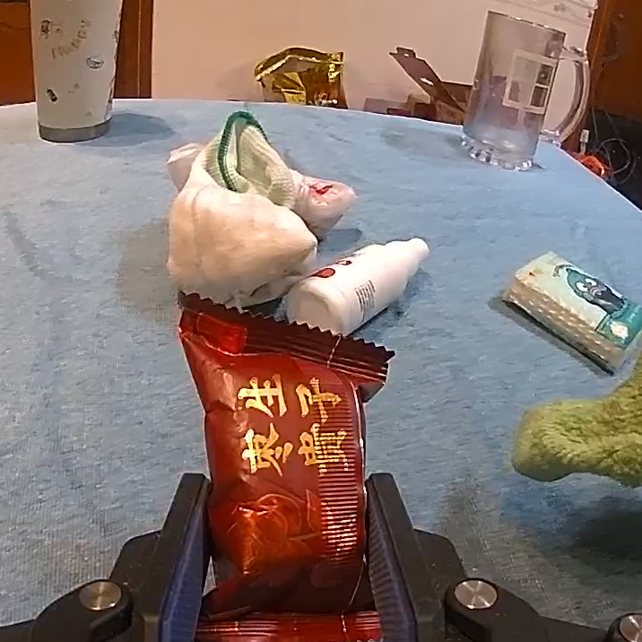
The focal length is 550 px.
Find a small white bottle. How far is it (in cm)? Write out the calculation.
Location: (360, 294)
Endpoints: (344, 258), (374, 317)
Span in the image = sqrt((374 - 344)**2 + (317 - 258)**2) = 66 px
Real span ~ 2.9 cm
Distance = focal length * real span / span in the image = 550 * 2.9 / 66 = 24.2 cm
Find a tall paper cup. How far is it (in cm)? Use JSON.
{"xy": [78, 34], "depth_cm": 36.1}
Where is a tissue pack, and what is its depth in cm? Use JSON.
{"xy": [576, 307], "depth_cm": 25.8}
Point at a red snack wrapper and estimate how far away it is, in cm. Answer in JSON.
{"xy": [284, 460], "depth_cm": 10.6}
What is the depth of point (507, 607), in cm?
7.2
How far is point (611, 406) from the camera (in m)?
0.143
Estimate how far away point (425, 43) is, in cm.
193.5
